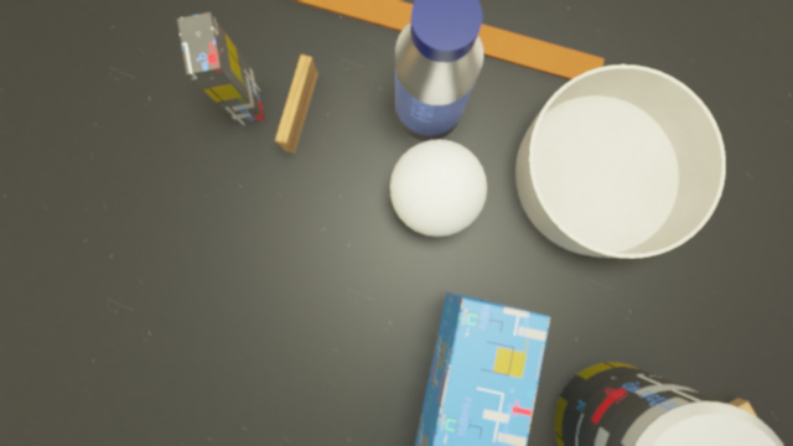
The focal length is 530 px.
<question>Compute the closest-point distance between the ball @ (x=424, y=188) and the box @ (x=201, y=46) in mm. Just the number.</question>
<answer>92</answer>
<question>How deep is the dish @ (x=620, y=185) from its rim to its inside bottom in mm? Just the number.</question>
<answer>43</answer>
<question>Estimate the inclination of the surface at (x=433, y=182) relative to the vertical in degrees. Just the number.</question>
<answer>80</answer>
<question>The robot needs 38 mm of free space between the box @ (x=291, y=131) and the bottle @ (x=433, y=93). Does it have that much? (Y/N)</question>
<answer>Y</answer>
